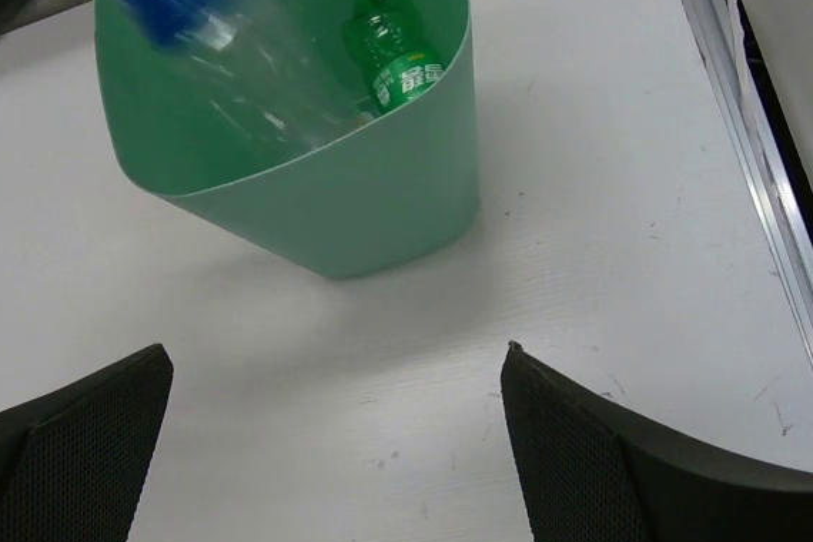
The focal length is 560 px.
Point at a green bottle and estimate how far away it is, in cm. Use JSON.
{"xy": [387, 42], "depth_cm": 41.4}
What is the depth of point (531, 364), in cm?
12.8
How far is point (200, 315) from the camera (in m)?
0.563
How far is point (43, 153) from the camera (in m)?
0.661
